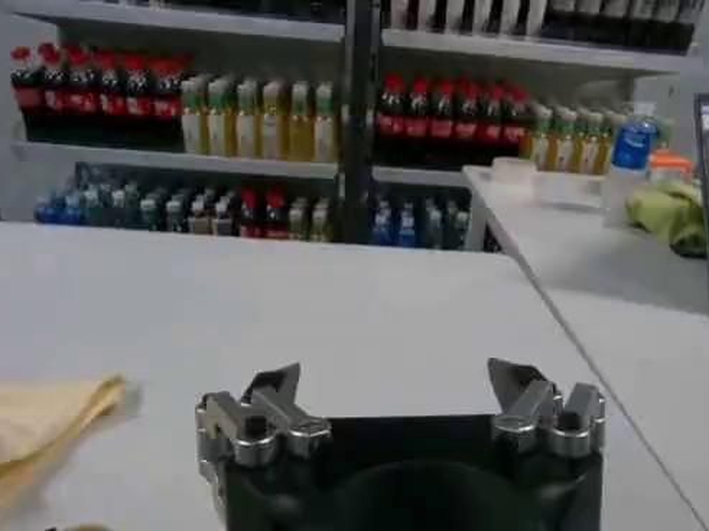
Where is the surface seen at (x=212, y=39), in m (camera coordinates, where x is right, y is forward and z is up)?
(-0.445, 1.549, 0.713)

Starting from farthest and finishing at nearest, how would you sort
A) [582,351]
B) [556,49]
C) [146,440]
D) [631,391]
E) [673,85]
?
[673,85] → [556,49] → [582,351] → [631,391] → [146,440]

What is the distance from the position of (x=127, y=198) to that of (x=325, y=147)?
605mm

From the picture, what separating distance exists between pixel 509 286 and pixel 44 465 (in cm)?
48.3

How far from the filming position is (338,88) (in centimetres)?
137.0

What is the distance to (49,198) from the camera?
145.9 cm

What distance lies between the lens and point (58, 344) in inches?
16.65

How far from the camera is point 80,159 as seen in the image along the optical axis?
53.80 inches

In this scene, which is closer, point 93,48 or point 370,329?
point 370,329

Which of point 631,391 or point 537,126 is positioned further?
point 537,126

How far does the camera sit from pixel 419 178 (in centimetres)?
135.7

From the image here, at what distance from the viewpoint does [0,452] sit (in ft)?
1.03

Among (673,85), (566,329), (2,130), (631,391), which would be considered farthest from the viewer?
(2,130)

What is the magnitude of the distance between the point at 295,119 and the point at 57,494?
3.943ft

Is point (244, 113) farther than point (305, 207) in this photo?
No

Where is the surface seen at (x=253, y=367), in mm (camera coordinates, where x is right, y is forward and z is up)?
(-85, 408, -86)

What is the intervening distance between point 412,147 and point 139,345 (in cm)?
111.0

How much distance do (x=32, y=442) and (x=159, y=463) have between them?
0.09 metres

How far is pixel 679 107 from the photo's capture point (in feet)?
4.51

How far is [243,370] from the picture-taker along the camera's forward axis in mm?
403

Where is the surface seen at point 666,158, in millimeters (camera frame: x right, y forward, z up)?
(679, 994, 234)

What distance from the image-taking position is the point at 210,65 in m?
1.59

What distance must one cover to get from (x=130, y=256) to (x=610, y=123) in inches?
51.72
